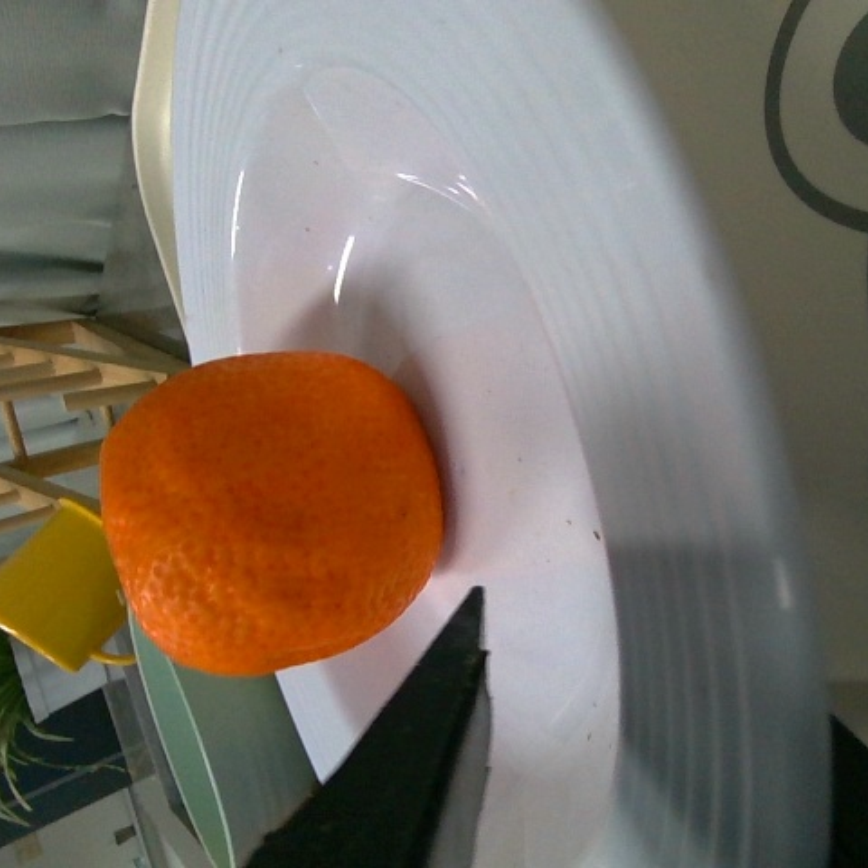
Need to know: does aligning with the plate near column 431, row 190 require a leftward move of the jaws?
A) Yes B) No
A) Yes

Along the approach vector, what's the offset from the TCP to the orange?
A) 0.050 m B) 0.030 m
B) 0.030 m

What's the camera's distance to the plate near column 431, row 190?
A) 0.190 m B) 0.133 m C) 0.093 m D) 0.273 m
B) 0.133 m

According to the camera on the gripper, do we move up or down to point at the plate near column 431, row 190?
A) down B) up
B) up

is it lined up with the orange within 0.03 m or not
A) Yes B) No
B) No

